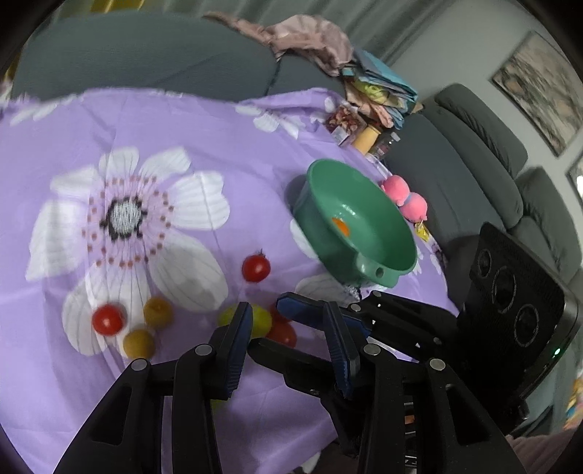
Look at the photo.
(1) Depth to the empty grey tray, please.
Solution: I can't see the empty grey tray here.
(2) Guess how far the purple flowered cloth @ (237, 153) is from the lens.
Solution: 33.7 cm.
(3) How far are the green bowl @ (310, 219) and the spot at (136, 178) from each other?
Solution: 20.2 cm.
(4) Could you tell me how far apart the spot at (377, 242) and the red tomato @ (286, 334) really are?
Solution: 26.1 cm.
